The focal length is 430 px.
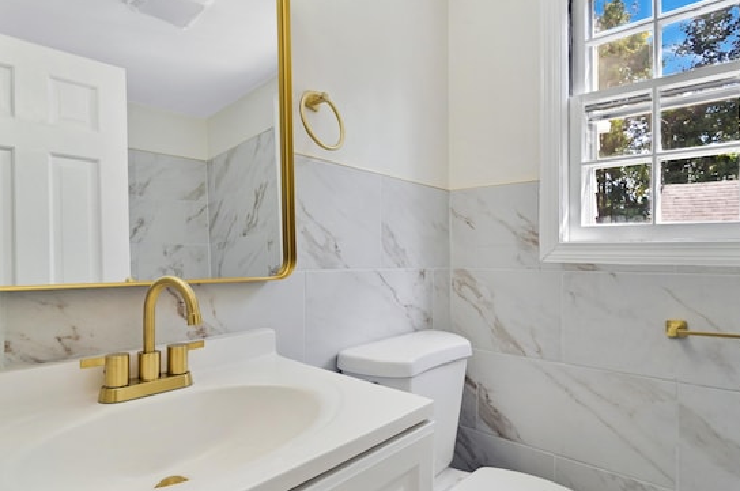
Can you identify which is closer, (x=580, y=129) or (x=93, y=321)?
(x=93, y=321)

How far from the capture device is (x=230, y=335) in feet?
3.24

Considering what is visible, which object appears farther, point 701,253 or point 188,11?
point 701,253

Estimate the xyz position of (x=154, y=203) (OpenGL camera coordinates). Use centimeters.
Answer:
(-45, 9, -90)

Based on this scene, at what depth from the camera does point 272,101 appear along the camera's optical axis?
1107 mm

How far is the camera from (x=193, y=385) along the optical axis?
0.83 metres

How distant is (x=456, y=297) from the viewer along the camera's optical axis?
1.71m

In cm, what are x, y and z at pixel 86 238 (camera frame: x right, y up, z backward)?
(-53, 1, -80)

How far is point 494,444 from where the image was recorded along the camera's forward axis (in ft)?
5.17

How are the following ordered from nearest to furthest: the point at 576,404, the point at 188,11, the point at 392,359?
1. the point at 188,11
2. the point at 392,359
3. the point at 576,404

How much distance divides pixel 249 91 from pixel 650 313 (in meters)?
1.30

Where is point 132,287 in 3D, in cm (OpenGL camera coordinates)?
(-48, -9, -86)

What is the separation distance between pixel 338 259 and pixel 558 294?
2.52 ft

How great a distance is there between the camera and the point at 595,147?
150 cm

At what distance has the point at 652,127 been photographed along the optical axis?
1384mm

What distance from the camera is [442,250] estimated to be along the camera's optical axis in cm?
169

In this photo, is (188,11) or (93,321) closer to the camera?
(93,321)

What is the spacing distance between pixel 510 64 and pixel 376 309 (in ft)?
3.33

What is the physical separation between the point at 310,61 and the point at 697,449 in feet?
5.06

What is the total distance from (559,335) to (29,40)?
1563 mm

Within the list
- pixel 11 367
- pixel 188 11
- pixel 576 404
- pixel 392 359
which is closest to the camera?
pixel 11 367

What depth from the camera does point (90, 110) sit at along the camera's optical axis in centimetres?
82

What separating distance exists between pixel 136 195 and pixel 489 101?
129 cm
